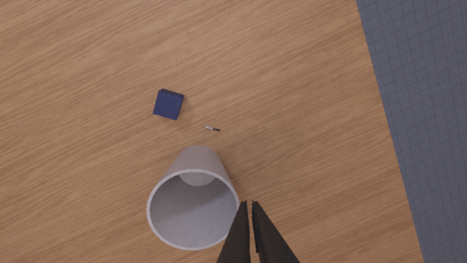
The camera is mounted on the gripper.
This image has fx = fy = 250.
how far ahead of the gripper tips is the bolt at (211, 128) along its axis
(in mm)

181 mm ahead.

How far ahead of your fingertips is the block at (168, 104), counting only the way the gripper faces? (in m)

0.149 m ahead.

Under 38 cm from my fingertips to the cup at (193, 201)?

Yes

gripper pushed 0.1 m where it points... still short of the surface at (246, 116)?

Yes

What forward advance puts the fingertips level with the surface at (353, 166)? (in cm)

Around 21.0 cm to go.

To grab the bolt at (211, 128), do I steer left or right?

I'm going with left.

